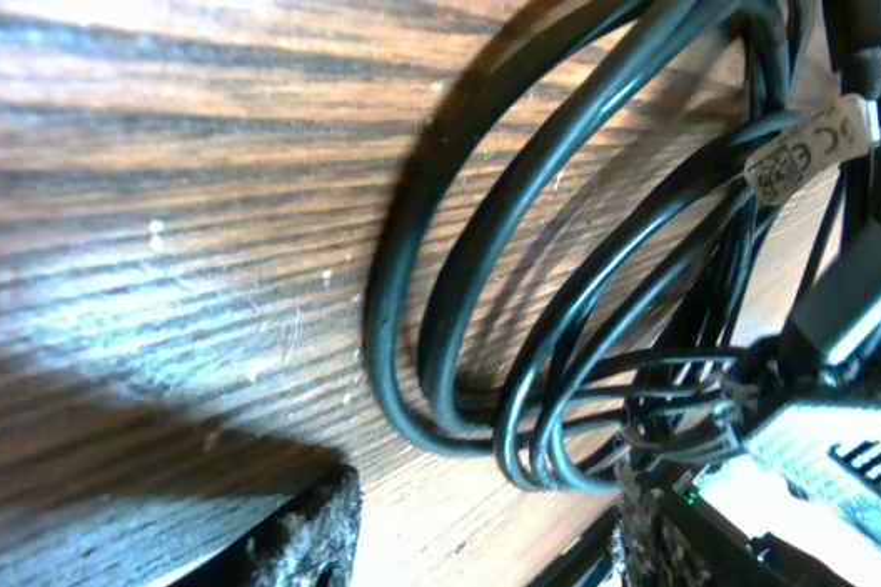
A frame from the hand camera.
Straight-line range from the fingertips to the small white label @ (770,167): 0.08 m.
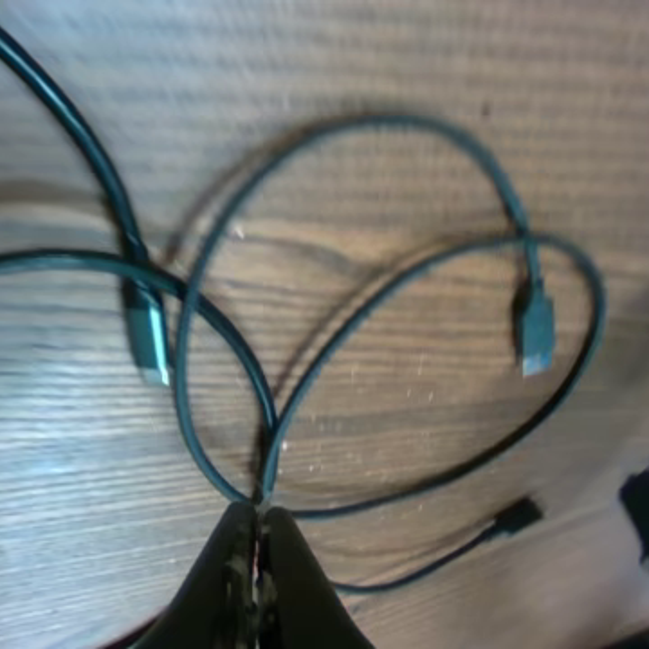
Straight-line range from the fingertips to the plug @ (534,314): 0.17 m.
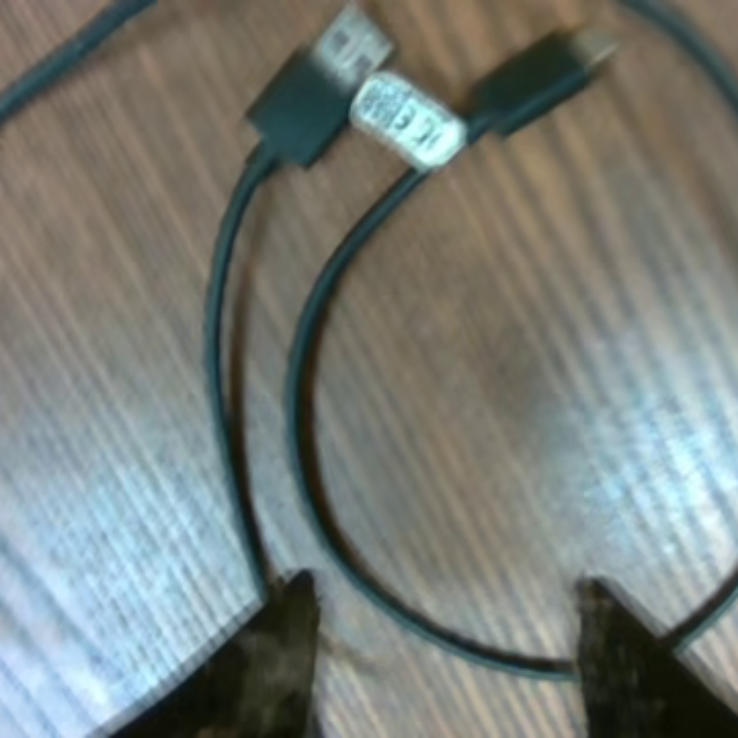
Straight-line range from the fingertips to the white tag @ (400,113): 0.09 m.
